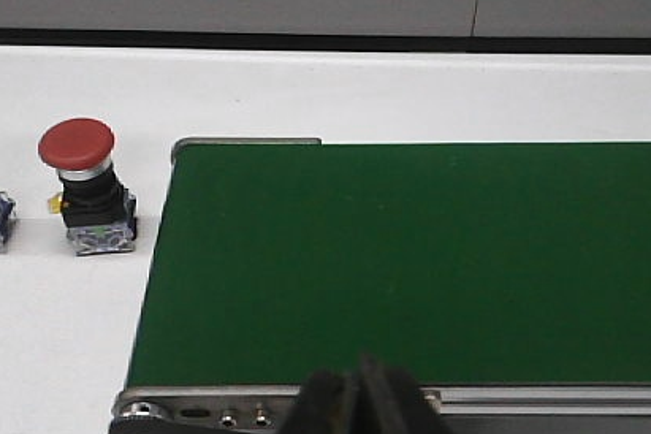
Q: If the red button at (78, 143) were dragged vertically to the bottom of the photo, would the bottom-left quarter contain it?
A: Yes.
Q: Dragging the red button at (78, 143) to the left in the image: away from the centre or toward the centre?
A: Away from the centre.
